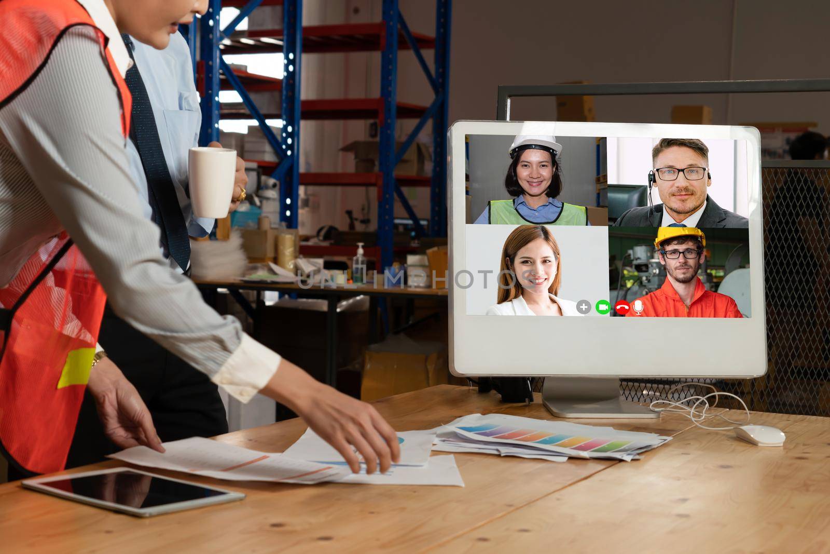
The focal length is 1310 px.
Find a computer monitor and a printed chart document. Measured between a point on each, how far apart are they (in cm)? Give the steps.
Computer monitor: pixel (604, 258), depth: about 185.1 cm
Printed chart document: pixel (232, 462), depth: about 154.9 cm
Gap in the image plane: about 54.3 cm
Depth gap = 185.1 - 154.9 = 30.2 cm
Straight-line distance = sqrt(gap in the image plane^2 + depth gap^2) = sqrt(54.3^2 + 30.2^2) = 62.1 cm
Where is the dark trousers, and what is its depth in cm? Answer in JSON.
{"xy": [157, 390], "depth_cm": 202.9}
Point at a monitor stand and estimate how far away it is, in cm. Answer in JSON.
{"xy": [590, 399], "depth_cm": 192.9}
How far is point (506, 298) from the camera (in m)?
1.85
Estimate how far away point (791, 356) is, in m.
2.43
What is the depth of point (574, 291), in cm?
184.9
